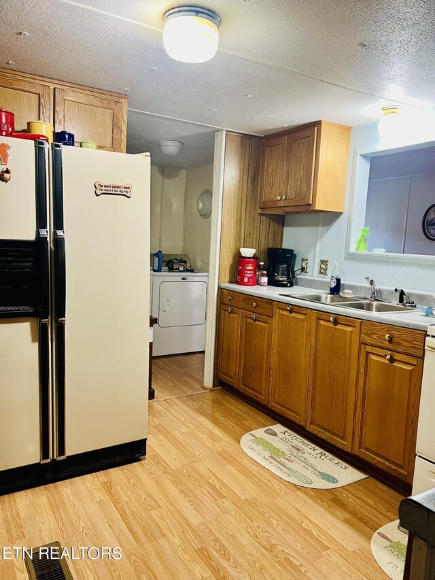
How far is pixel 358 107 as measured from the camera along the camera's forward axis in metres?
2.76

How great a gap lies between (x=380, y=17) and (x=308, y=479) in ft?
7.42

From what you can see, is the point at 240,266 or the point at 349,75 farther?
the point at 240,266

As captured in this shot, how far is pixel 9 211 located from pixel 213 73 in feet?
4.25

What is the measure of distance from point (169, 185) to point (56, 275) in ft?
12.0

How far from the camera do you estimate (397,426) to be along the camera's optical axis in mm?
2230

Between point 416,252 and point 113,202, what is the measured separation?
13.4 ft

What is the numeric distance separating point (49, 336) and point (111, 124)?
56.4 inches

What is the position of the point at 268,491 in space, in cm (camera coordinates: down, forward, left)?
(108, 227, -27)

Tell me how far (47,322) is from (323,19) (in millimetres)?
1848

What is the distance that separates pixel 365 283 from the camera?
3178 mm

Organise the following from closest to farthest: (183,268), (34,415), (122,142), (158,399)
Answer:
1. (34,415)
2. (122,142)
3. (158,399)
4. (183,268)

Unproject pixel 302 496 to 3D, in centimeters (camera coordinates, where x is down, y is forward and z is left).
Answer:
(109, 224, -45)

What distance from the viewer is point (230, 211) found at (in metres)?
3.68

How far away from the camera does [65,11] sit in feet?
5.68

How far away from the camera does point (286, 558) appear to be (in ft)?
5.84

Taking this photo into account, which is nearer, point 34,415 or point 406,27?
point 406,27

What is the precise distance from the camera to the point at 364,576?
170 centimetres

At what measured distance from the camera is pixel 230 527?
1.96 m

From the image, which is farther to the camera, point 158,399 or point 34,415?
point 158,399

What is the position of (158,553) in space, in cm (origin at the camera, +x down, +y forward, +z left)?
(111, 178, 25)

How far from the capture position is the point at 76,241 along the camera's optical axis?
86.4 inches

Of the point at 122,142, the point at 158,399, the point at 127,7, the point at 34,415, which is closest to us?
the point at 127,7
